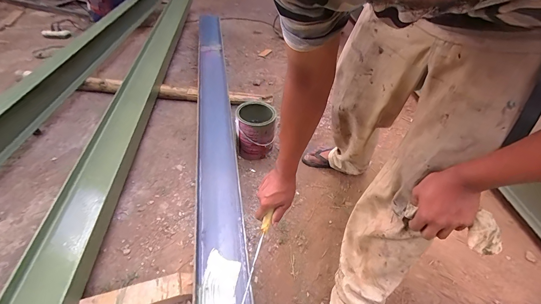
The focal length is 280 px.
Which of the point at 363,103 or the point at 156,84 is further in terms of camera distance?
the point at 156,84

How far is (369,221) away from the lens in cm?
71.5

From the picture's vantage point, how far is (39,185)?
3.483ft

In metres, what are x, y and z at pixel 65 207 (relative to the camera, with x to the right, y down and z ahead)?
(-0.654, 0.178, 0.877)

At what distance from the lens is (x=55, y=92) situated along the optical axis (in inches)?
54.49

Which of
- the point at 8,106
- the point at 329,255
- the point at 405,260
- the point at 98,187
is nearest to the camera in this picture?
the point at 405,260

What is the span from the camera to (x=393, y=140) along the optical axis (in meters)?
1.354

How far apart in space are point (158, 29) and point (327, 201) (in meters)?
1.742

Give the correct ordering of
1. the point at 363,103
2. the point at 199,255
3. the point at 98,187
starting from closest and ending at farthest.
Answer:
1. the point at 363,103
2. the point at 199,255
3. the point at 98,187

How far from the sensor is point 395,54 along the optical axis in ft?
1.869

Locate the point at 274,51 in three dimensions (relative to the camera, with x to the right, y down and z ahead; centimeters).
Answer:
(3.0, -74.8, 204.1)

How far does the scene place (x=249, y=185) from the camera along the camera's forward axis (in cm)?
109.1

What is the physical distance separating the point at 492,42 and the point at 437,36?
8.2cm

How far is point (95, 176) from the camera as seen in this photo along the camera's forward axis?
1011 millimetres

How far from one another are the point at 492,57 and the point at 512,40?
31mm

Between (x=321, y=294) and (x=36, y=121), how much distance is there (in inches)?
55.01

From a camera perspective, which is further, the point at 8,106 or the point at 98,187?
the point at 8,106

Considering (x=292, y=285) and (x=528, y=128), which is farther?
(x=292, y=285)

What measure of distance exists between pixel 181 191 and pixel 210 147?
0.210 m

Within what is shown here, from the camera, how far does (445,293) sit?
84.7cm

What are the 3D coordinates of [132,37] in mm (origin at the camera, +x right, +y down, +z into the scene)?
(-1089, -904, 2181)

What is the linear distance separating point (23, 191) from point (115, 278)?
21.68 inches

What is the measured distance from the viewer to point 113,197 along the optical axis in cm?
94.8
